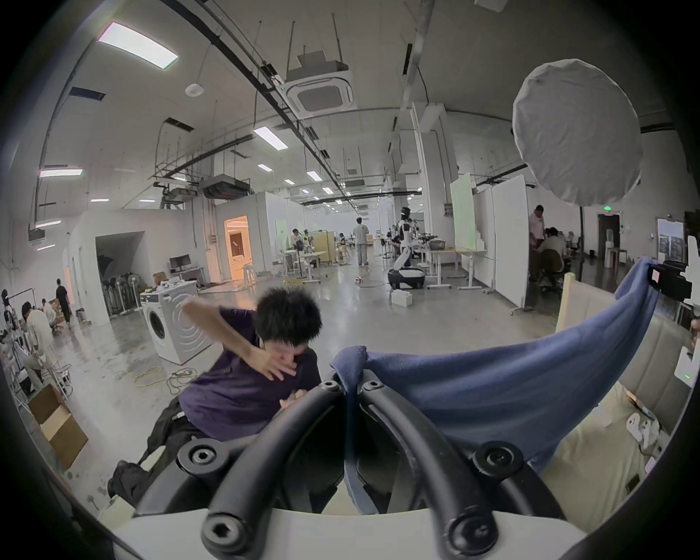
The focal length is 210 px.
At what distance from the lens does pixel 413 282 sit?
3.547 meters

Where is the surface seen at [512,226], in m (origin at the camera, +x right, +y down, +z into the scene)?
(2.225, -0.747, 2.226)

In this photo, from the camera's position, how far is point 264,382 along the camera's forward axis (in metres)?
0.630

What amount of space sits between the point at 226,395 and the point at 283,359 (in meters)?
0.286

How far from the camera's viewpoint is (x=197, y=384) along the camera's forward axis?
2.010 ft

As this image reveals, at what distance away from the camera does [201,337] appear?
2.097m

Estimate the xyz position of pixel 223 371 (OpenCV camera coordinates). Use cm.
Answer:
(-49.0, 35.0, 65.5)

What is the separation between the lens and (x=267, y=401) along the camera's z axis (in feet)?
1.971

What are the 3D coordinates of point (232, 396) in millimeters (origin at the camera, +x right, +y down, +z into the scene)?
(-414, 407, 582)

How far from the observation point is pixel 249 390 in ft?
1.980

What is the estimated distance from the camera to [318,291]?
383.6cm

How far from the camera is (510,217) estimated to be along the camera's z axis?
2.224 m

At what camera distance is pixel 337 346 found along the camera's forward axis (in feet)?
6.870
